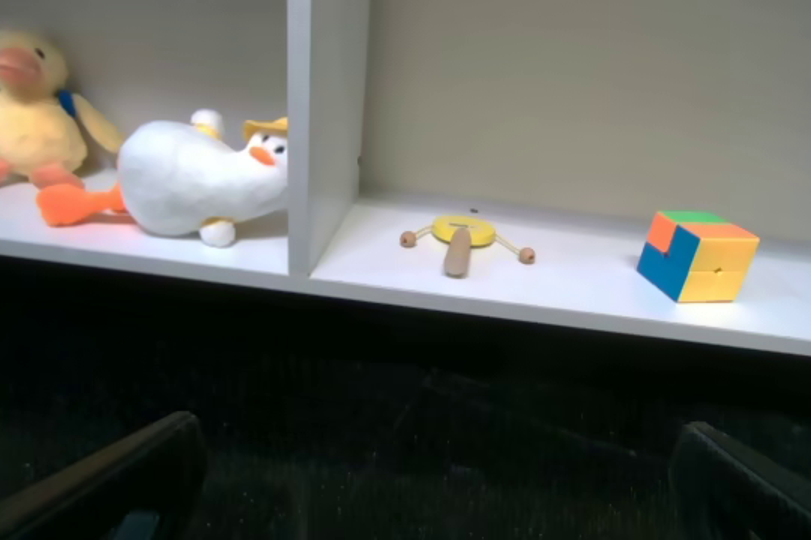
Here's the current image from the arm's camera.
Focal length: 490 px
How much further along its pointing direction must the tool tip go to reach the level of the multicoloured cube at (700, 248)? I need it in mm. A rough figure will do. roughly 220 millimetres
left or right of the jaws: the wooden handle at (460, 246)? right
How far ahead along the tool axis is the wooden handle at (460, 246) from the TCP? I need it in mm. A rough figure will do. roughly 256 millimetres
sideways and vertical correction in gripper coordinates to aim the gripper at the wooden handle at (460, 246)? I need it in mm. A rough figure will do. 11 millimetres to the right and 80 millimetres down
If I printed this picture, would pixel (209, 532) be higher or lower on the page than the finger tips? lower
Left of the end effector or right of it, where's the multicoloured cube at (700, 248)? right
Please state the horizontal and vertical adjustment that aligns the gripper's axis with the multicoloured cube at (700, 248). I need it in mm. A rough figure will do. 166 millimetres to the right and 62 millimetres down
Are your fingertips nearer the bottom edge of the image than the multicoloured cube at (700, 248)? yes
